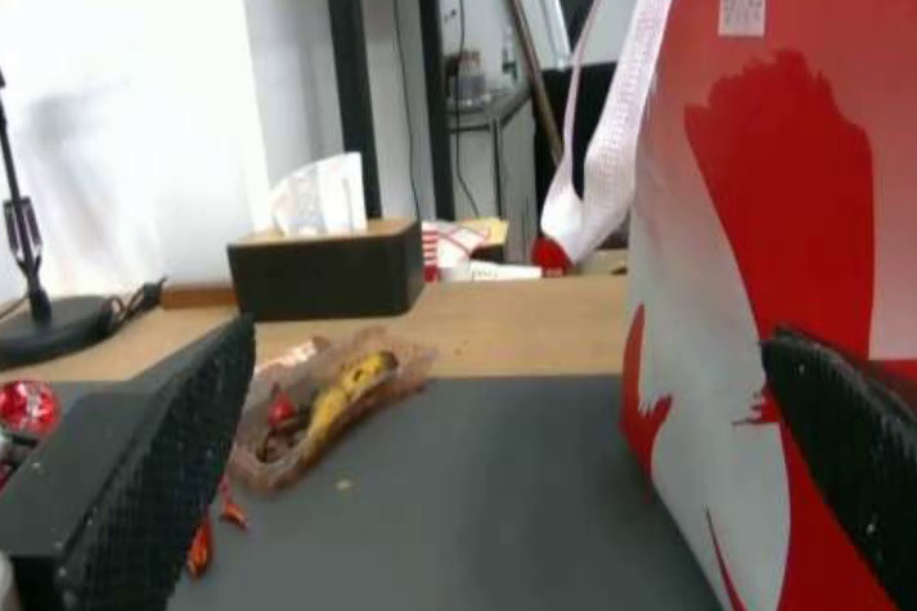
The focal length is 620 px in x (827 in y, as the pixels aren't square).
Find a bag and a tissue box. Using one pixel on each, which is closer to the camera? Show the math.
Bag: pixel (836, 162), depth ≈ 18.0 cm
Tissue box: pixel (360, 274), depth ≈ 74.9 cm
Depths: 18.0 < 74.9
Closer: bag
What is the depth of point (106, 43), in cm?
87.0
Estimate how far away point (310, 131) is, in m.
0.98
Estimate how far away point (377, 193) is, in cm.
100.3
